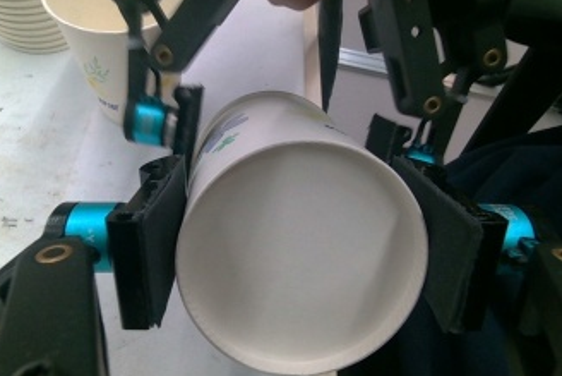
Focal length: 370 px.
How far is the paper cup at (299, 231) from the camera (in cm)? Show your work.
Physical span ≈ 5.3 cm
Edge pixels: (209, 340), (366, 151)
Apparent span = √((366 − 209)² + (340 − 151)²) = 246 px
Depth = focal length × physical span ÷ apparent span = 370 × 5.3 ÷ 246 = 8.0 cm
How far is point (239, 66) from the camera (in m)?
0.283
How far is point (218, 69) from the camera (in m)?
0.279
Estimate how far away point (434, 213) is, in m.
0.084
